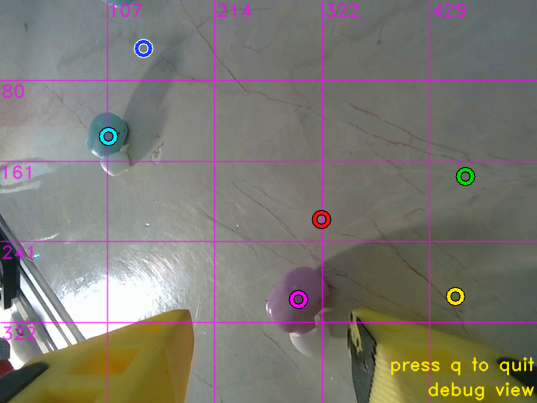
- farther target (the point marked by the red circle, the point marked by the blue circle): The point marked by the blue circle
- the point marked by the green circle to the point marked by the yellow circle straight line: 29 millimeters
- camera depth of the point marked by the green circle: 73 millimeters
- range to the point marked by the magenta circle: 94 millimeters
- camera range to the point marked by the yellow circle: 79 millimeters
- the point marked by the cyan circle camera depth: 142 millimeters
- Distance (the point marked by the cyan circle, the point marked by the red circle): 101 millimeters
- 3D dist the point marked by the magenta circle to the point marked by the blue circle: 113 millimeters
